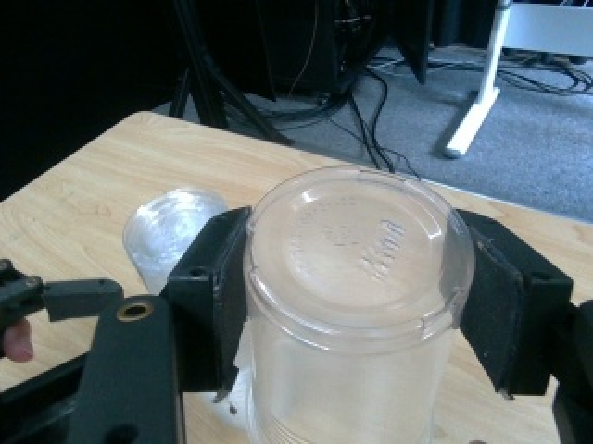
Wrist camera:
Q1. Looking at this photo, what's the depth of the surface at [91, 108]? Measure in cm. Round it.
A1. Its depth is about 142 centimeters.

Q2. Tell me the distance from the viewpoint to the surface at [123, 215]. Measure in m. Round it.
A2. Estimated at 0.48 meters.

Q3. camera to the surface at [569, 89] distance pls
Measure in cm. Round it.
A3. 160 centimeters or so.

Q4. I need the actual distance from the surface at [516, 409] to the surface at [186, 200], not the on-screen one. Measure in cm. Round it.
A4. Just about 27 centimeters.

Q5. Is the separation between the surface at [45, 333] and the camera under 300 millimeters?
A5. No

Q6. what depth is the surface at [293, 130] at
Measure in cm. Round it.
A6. Roughly 167 centimeters.

